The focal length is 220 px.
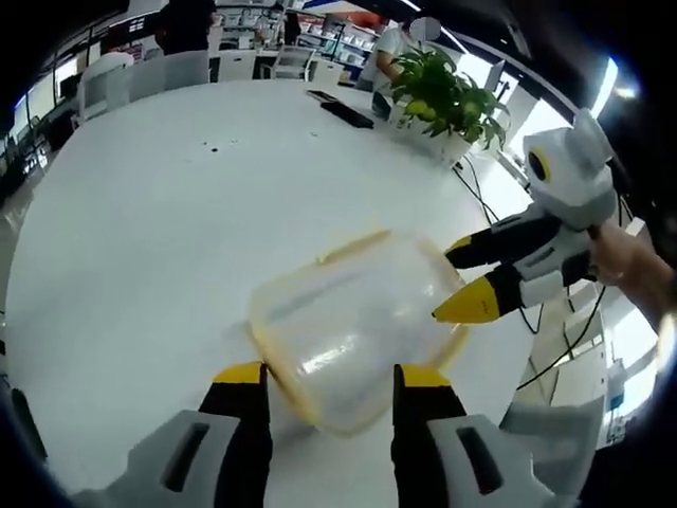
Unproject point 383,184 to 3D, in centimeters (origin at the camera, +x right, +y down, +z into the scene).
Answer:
(8.6, -13.6, 37.2)

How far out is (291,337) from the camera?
0.170 meters

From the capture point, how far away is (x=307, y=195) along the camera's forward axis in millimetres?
295

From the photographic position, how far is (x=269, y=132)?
0.371 metres

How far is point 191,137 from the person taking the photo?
0.306 m

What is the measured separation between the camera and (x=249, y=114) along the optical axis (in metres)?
0.403

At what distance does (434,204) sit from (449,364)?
0.299 m

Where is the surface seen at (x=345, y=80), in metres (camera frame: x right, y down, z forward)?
(0.211, -3.633, 3.408)

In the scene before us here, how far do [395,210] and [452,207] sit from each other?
7.07 inches

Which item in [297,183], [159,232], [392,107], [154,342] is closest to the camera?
[154,342]

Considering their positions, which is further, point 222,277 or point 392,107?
point 392,107

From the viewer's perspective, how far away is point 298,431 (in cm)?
14.1

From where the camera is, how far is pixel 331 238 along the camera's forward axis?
0.867ft

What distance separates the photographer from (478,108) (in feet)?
1.265

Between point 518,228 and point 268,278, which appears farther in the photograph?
point 268,278

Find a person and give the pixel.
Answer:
[394, 53]

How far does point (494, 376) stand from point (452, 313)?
210mm

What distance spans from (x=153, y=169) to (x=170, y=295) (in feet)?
0.745
